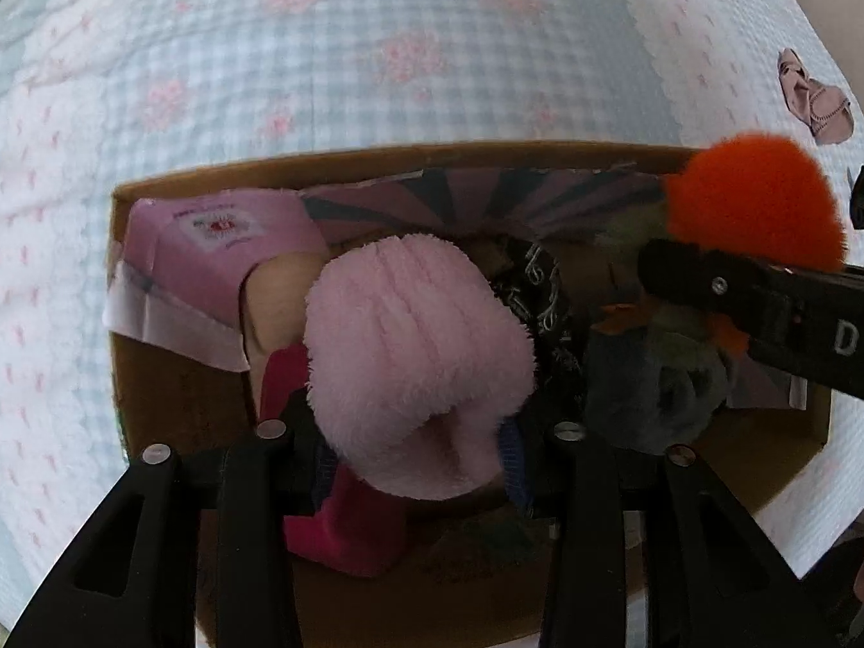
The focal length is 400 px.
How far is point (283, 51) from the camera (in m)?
0.212
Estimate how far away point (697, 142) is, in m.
0.229
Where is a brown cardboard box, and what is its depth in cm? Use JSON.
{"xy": [470, 586], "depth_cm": 12.2}
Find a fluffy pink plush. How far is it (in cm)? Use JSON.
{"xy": [420, 363], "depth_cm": 8.0}
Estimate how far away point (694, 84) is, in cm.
23.9
